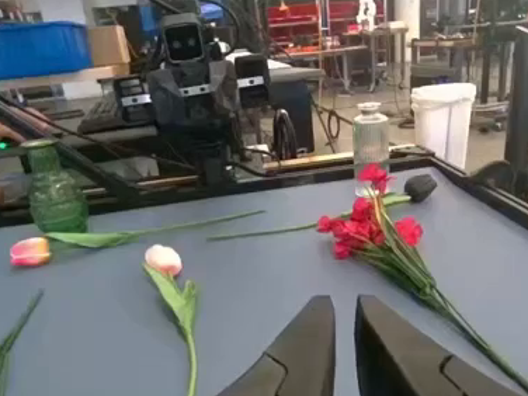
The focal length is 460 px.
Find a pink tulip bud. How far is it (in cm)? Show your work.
Position in the image: (163, 259)
Edge pixels: (146, 252), (181, 265)
Apparent size = √((181 − 146)² + (265 − 252)²) = 37 px
Actual size ≈ 3.9 cm
Depth = focal length × actual size ÷ apparent size = 460 × 3.9 ÷ 37 = 48.5 cm
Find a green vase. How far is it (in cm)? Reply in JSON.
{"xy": [58, 201], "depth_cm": 60.0}
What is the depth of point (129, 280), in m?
0.453
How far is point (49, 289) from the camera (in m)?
0.447
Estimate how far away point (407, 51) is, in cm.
398.2
